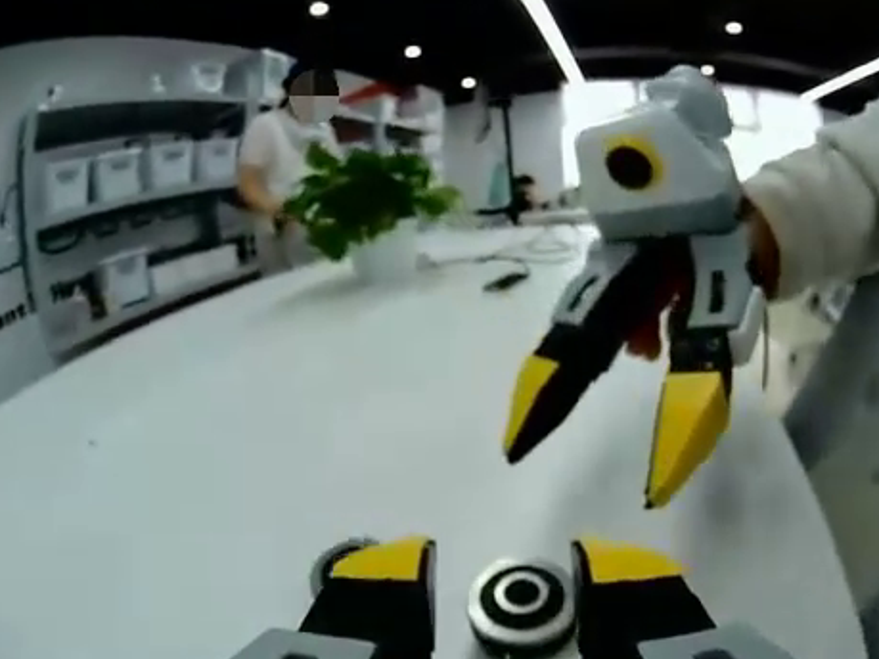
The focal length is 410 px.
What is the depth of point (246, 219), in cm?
245.6
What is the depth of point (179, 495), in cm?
20.1
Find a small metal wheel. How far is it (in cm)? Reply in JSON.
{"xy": [521, 604], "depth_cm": 12.6}
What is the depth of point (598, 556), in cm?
9.3
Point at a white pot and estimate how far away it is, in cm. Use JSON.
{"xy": [385, 259], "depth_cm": 77.9}
